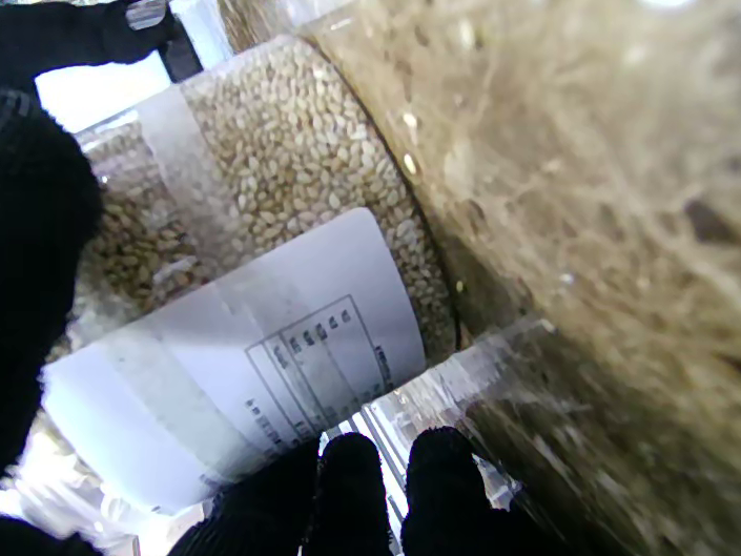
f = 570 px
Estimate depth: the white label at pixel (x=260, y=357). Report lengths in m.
0.094 meters

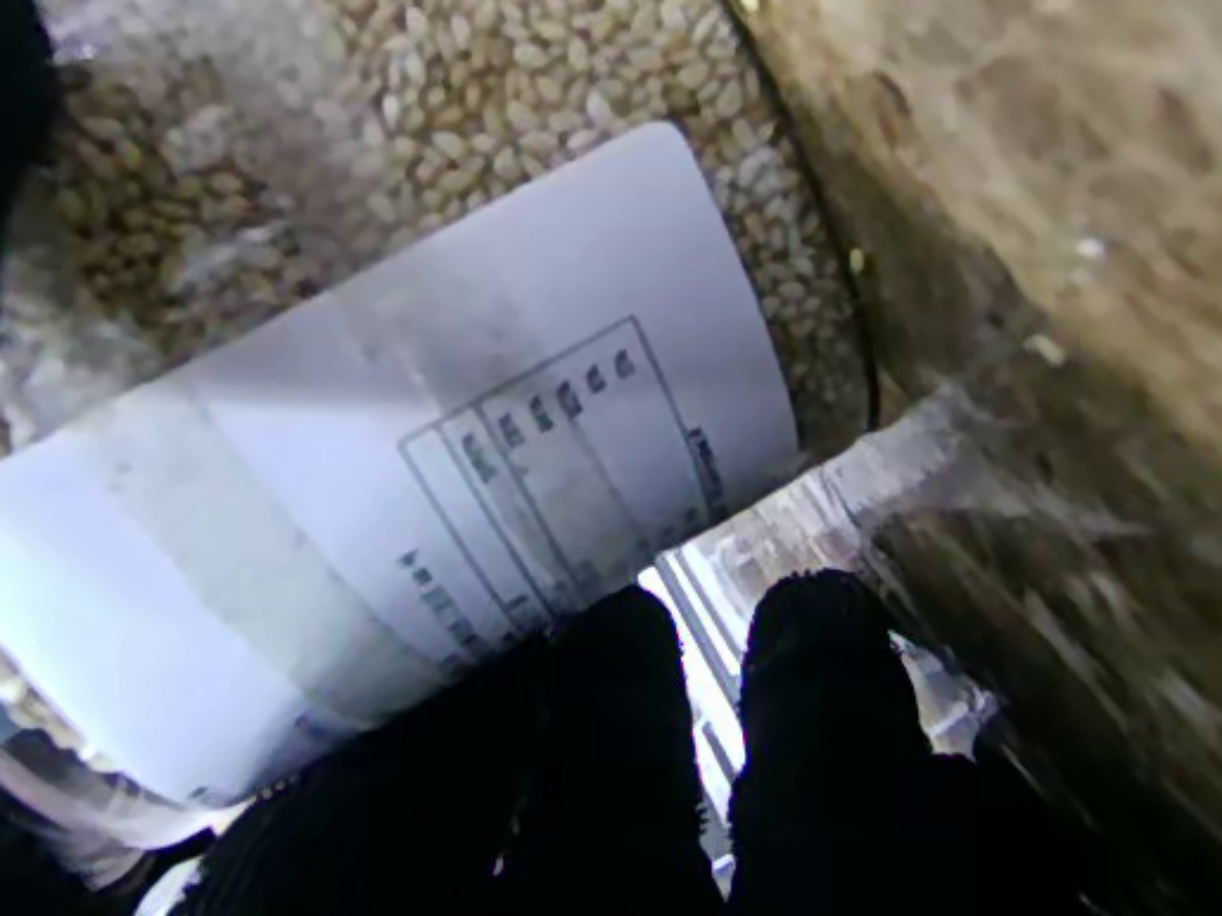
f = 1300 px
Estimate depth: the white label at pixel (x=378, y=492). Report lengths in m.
0.093 meters

